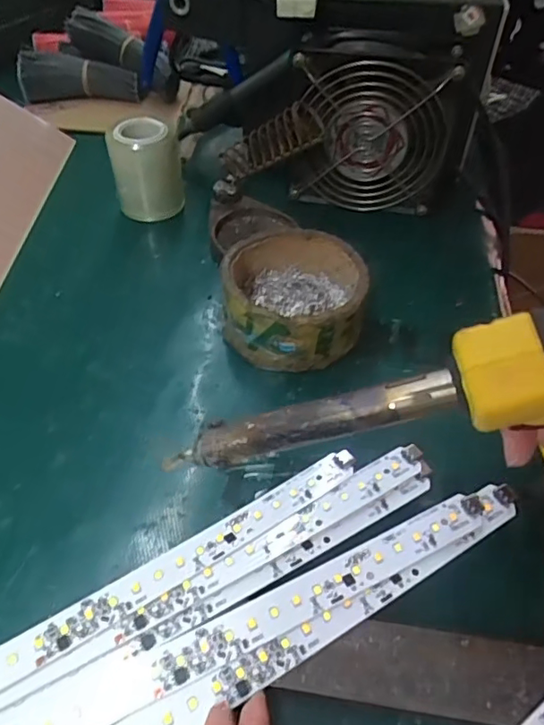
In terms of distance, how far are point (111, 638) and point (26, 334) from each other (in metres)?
0.204

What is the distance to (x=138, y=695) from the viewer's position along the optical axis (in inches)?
7.91

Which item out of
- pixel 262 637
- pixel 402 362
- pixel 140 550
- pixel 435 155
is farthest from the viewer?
pixel 435 155

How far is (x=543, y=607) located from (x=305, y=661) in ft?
0.378

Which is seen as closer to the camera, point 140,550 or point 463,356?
point 463,356

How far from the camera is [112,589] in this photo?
0.740 feet

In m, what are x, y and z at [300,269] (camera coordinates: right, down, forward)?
(0.019, -0.063, 0.367)

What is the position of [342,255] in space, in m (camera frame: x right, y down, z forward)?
(0.044, -0.068, 0.341)

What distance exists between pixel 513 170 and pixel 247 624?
88.7 centimetres

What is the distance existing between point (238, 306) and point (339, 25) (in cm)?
20.2

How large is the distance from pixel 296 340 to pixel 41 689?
19.9 cm

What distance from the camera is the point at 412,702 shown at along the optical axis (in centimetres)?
20.4

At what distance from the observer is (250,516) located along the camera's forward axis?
249mm

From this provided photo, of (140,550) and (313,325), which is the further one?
(313,325)

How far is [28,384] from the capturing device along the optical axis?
1.032 ft

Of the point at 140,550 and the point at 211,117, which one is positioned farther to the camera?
the point at 211,117

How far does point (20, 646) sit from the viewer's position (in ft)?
0.687

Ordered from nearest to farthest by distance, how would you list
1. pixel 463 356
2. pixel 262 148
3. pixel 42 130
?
pixel 463 356, pixel 262 148, pixel 42 130

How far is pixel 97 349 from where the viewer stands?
1.108ft

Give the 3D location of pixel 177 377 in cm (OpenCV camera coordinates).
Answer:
(-5.7, 0.9, 32.4)

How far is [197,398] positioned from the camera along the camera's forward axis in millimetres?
315

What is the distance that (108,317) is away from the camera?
35.6 centimetres

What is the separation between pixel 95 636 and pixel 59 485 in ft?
0.280
